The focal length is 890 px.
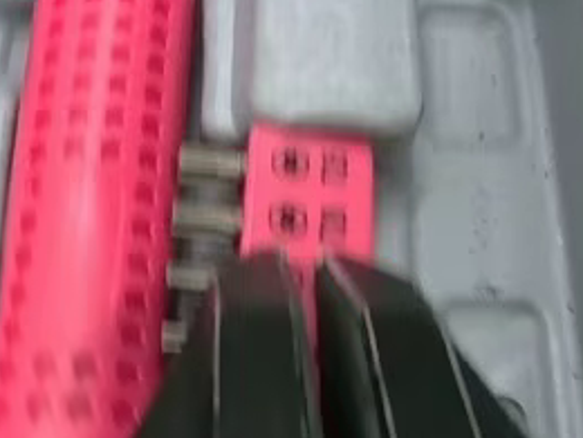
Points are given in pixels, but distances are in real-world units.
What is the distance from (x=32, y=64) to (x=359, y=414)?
0.07 metres

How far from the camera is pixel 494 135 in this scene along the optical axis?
130mm

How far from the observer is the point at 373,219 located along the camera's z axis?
112 mm

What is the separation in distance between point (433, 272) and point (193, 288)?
32 millimetres

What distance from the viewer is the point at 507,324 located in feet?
0.38

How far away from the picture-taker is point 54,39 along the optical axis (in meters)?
0.12

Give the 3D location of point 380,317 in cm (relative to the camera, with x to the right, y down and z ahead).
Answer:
(0.8, 0.9, 7.7)

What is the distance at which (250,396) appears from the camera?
0.223ft

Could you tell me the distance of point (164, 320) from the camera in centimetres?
11.0

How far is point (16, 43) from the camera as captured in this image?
0.13 m

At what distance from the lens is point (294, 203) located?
0.363ft

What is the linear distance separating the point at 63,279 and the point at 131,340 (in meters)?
0.01

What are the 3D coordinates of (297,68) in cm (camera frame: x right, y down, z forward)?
(0.1, -1.9, 11.6)

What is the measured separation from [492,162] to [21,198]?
65 mm

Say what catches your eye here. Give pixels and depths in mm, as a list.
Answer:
- small pink bit holder (299, 189): 111 mm
- pink-handled screwdriver (88, 178): 108 mm
